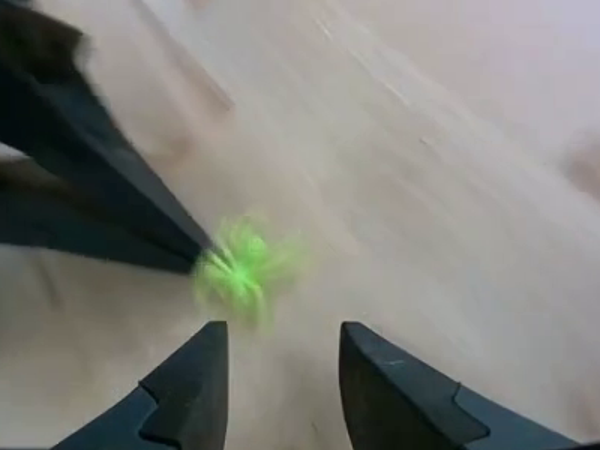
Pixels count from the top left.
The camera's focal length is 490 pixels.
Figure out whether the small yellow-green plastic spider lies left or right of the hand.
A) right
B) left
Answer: B) left
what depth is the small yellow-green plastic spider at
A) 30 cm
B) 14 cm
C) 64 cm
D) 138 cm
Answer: B) 14 cm
